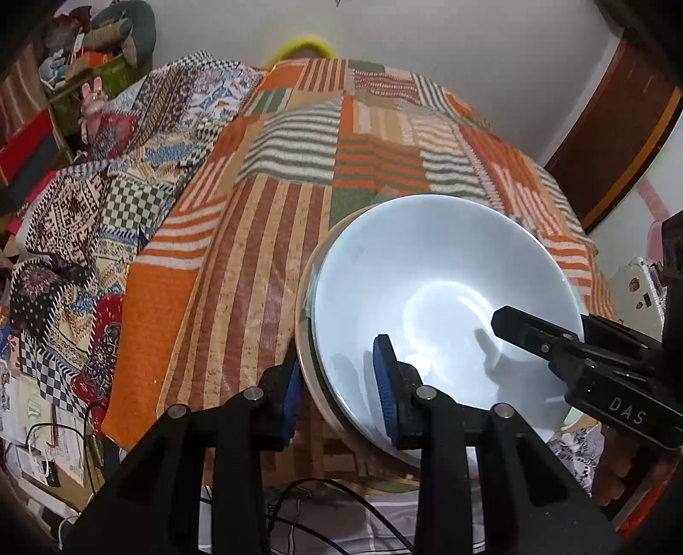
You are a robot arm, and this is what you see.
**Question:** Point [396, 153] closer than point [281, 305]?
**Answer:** Nope.

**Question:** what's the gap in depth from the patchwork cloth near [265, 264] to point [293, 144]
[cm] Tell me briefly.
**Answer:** Point [293, 144] is farther by 8.7 cm.

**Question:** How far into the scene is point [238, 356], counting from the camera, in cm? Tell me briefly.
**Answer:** Looks like 15.9 cm.

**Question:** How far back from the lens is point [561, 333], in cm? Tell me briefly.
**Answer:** Looks like 9.3 cm.

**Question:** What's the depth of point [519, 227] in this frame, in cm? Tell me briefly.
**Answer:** I'd say 13.5 cm.

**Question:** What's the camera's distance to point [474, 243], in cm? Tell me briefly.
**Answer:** It's 15.1 cm away.

